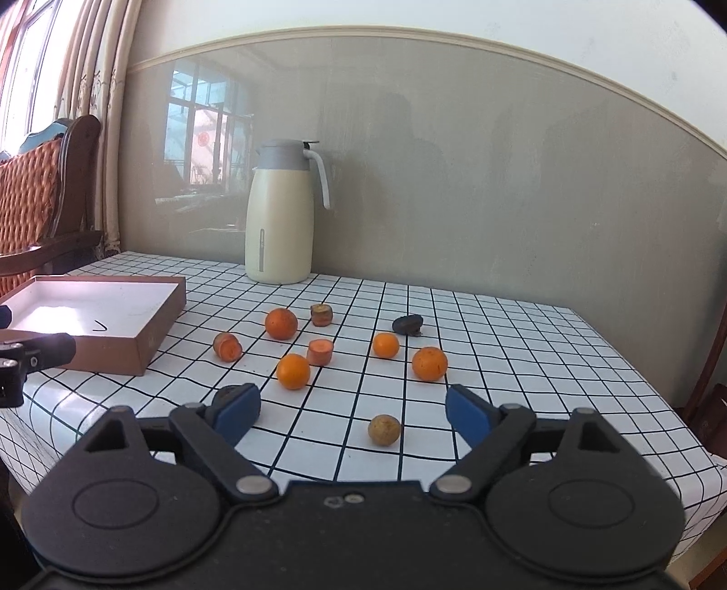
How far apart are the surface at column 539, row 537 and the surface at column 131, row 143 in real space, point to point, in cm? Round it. 105 centimetres
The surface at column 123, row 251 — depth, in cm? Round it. 81 centimetres
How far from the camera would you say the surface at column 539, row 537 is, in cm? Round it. 4 centimetres
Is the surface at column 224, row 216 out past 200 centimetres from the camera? no
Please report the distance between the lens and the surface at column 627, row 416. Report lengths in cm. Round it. 29 centimetres
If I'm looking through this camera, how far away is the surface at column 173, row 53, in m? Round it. 0.61 metres
